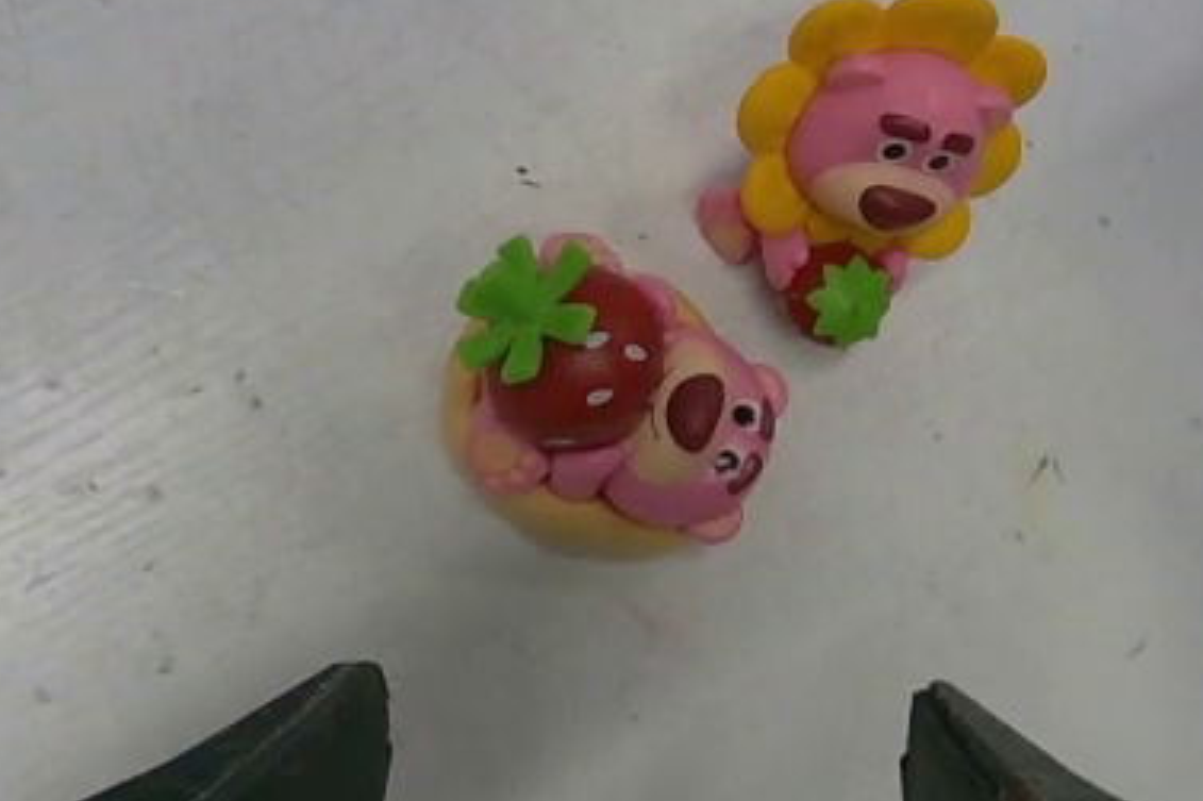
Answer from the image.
Operator: Quick check: width of the strawberry at 572,336? I need it in inches.
Robot: 1.3 inches
Operator: What distance separates the flower toy at 875,132 from the camera? I need it in inches.
Robot: 8.6 inches
Operator: Depth of the strawberry at 572,336 from the viewer? I need it in inches.
Robot: 7.6 inches
